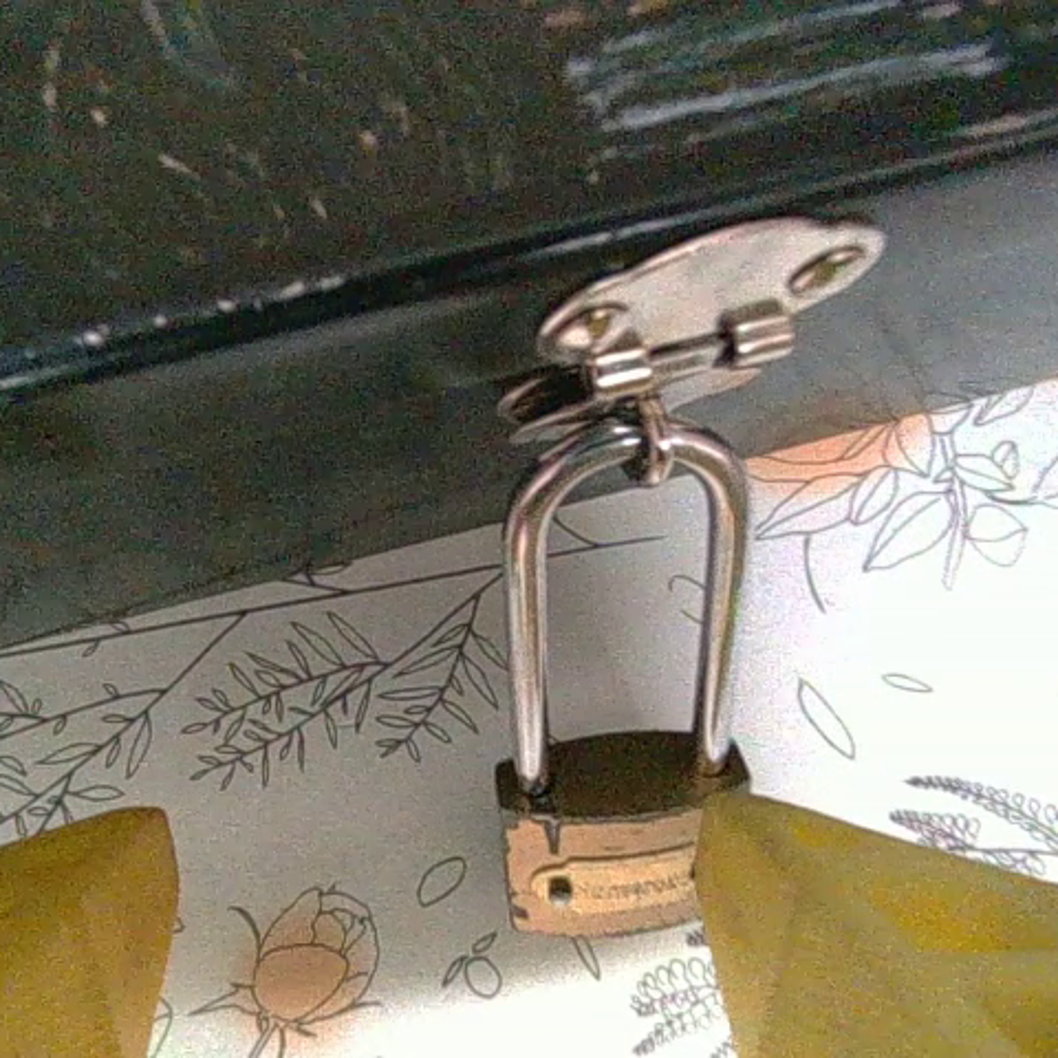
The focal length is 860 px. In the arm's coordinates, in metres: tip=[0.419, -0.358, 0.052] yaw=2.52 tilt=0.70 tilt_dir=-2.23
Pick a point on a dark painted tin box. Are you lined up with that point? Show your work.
Dark painted tin box: at (148, 265)
Going straight down, the gripper lands at: (428, 821)
Error right in the picture ≈ -0.018 m
Error up in the picture ≈ 0.037 m
Picture right, in the arm's axes = (cos(yaw), sin(yaw)) = (cos(2.52), sin(2.52)) = (-0.813, 0.582)
Picture up, in the arm's axes = (-sin(yaw), cos(yaw)) = (-0.582, -0.813)
Move = error right * picture right + error up * picture up = -0.018 * (-0.813, 0.582) + 0.037 * (-0.582, -0.813) = (-0.007, -0.041) m
New position = tip + move = (0.419, -0.358) + (-0.007, -0.041) = (0.412, -0.399) m
Distance to move = sqrt((-0.007)^2 + (-0.041)^2) = 0.042 m
Lined up (within 0.02 m)? 0.042 >= 0.02, so no
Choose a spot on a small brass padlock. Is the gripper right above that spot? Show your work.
Small brass padlock: at (622, 834)
Going straight down, the gripper lands at: (428, 821)
Error right in the picture ≈ 0.022 m
Error up in the picture ≈ 0.000 m
Picture right, in the arm's axes = (cos(yaw), sin(yaw)) = (cos(2.52), sin(2.52)) = (-0.813, 0.582)
Picture up, in the arm's axes = (-sin(yaw), cos(yaw)) = (-0.582, -0.813)
Move = error right * picture right + error up * picture up = 0.022 * (-0.813, 0.582) + 0.000 * (-0.582, -0.813) = (-0.018, 0.013) m
New position = tip + move = (0.419, -0.358) + (-0.018, 0.013) = (0.401, -0.345) m
Distance to move = sqrt((-0.018)^2 + 0.013^2) = 0.022 m
Lined up (within 0.02 m)? 0.022 >= 0.02, so no
